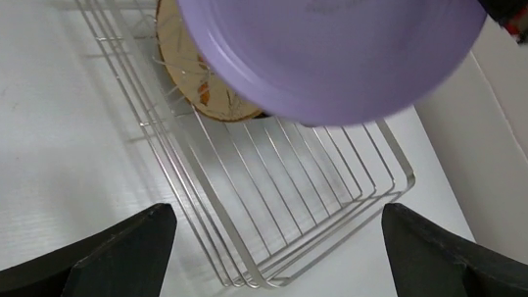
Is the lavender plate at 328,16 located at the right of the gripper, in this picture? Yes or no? yes
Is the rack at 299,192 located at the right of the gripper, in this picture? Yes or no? yes
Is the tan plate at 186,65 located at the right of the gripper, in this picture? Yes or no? no
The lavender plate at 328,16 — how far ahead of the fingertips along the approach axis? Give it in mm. Around 162 mm to go.
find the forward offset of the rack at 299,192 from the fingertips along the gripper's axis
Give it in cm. 23.0 cm from the fingertips.
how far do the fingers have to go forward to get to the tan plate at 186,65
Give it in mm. 299 mm more.
